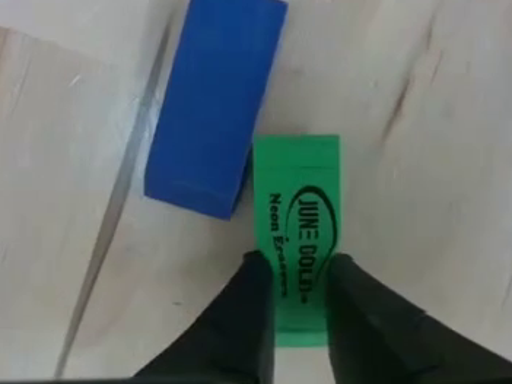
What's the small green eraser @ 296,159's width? The small green eraser @ 296,159: about 1.7cm.
